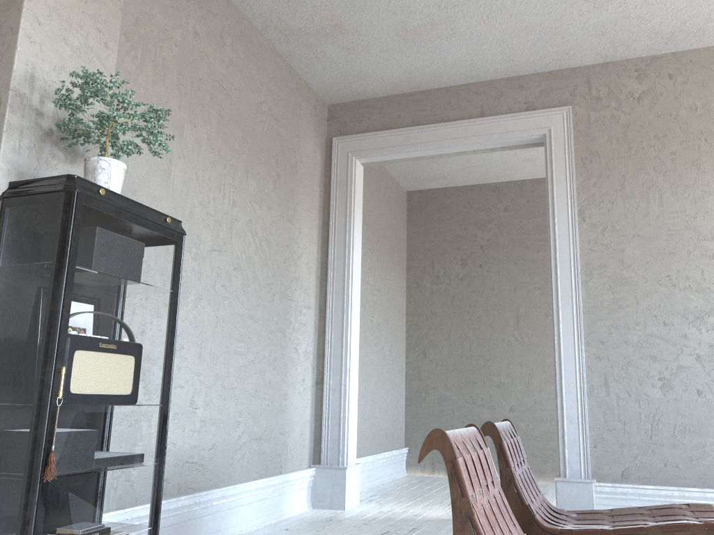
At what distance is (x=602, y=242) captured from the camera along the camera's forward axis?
437cm

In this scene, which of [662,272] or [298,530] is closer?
[298,530]

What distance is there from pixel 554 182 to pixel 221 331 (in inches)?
102

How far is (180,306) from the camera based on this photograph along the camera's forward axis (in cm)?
333

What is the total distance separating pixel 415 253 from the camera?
732 cm

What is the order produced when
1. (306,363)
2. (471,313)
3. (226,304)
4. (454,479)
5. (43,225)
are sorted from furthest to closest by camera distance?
(471,313), (306,363), (226,304), (43,225), (454,479)

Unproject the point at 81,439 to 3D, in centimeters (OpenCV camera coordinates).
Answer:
(-92, 52, 187)

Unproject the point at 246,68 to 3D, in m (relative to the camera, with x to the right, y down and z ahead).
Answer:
(-0.91, -1.33, 4.11)

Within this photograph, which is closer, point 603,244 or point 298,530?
point 298,530

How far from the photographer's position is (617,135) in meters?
4.49

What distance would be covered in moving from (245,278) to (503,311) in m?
3.65

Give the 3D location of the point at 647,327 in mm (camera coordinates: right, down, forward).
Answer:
(1776, 406, 4158)

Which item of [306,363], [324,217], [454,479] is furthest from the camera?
[324,217]

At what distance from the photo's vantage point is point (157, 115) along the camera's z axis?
2419mm

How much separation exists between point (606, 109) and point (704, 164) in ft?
2.58

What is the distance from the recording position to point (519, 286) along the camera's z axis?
684cm

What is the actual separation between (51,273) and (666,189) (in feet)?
12.7

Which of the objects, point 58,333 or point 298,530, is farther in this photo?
point 298,530

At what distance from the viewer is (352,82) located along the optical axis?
499 cm

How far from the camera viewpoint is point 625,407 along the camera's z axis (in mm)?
4099

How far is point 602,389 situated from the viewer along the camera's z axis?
417 centimetres

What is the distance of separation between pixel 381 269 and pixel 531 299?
1698 mm

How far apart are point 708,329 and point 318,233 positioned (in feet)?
9.59
